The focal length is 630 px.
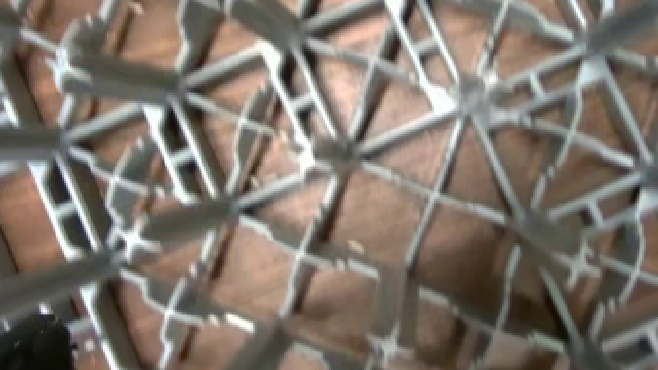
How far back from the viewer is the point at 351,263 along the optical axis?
0.243 meters

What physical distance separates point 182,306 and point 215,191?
0.044 meters

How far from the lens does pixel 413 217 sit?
0.252 meters

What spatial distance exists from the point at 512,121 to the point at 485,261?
5.7cm

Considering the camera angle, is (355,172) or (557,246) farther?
(355,172)

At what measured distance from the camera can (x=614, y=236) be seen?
23.5 centimetres

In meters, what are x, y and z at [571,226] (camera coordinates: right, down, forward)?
(0.093, 0.016, 0.239)

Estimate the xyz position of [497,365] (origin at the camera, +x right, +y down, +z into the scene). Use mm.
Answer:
(66, 70, 251)

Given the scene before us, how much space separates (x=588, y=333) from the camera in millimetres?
236

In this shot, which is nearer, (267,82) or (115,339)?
(267,82)

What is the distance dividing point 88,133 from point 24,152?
30 mm

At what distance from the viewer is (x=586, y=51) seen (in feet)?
0.737

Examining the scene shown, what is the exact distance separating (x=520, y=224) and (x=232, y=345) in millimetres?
126

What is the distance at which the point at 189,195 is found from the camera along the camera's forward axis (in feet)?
0.831

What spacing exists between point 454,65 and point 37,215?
18.3 cm

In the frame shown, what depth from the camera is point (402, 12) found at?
24.1 centimetres

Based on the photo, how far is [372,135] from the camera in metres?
0.250

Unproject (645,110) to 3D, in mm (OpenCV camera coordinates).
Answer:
(122, -29, 233)

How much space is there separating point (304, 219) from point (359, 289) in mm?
36

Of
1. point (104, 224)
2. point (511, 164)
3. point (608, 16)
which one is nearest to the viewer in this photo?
point (608, 16)

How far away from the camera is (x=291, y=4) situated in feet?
0.830

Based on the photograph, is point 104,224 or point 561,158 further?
point 104,224

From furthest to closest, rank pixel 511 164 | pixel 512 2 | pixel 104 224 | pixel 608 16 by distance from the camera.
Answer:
pixel 104 224 → pixel 511 164 → pixel 512 2 → pixel 608 16
